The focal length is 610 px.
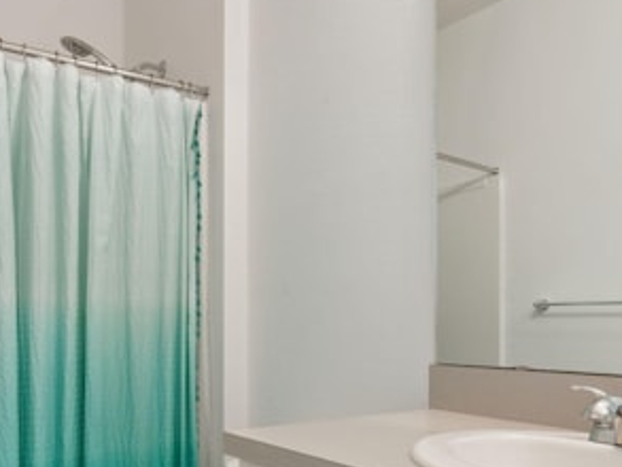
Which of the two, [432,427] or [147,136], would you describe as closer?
[432,427]

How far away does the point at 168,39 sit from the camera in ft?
7.76

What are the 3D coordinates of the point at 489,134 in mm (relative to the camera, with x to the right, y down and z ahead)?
(362, -192, 1279)

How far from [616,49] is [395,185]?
0.52 m

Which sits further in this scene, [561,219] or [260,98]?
[260,98]

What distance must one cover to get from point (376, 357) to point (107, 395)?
28.3 inches

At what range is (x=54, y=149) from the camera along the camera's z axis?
1.61 m

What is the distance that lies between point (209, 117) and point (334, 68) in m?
0.50

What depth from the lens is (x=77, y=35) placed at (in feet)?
8.82

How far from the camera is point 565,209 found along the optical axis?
1.14 metres

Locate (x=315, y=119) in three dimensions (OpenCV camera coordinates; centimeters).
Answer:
(1, -29, 170)

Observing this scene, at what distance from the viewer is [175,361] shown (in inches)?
65.9

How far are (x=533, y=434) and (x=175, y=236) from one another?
1133mm

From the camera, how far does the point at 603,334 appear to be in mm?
1036

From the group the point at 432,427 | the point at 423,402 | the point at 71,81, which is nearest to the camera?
the point at 432,427

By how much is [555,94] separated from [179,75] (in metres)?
1.43

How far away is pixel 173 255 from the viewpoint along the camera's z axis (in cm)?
173

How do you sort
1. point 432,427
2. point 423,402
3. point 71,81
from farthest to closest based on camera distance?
point 71,81
point 423,402
point 432,427

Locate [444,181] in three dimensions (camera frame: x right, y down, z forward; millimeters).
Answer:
(289, -105, 1348)

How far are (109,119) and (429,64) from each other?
33.6 inches

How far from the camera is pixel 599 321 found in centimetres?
105

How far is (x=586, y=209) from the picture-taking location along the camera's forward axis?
1.11 m
